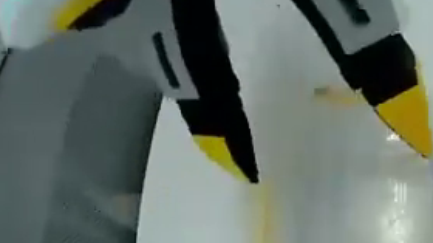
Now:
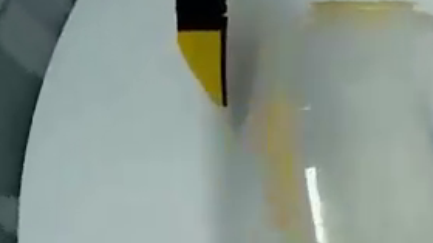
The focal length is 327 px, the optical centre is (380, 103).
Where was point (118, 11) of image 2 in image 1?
[234, 31]
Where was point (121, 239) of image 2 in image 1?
[248, 224]
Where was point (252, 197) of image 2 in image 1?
[370, 187]
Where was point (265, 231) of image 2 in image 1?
[380, 216]
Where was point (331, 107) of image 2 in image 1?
out of view
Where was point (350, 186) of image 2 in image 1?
out of view
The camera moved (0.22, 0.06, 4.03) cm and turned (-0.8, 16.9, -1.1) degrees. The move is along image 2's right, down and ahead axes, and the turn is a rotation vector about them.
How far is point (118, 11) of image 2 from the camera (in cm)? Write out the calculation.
Same point in image 1: (234, 31)
Lens distortion: too large to triangulate
Depth ≈ 22.6 cm
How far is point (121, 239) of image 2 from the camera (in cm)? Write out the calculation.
Same point in image 1: (248, 224)
Lens distortion: too large to triangulate
Depth ≈ 15.0 cm
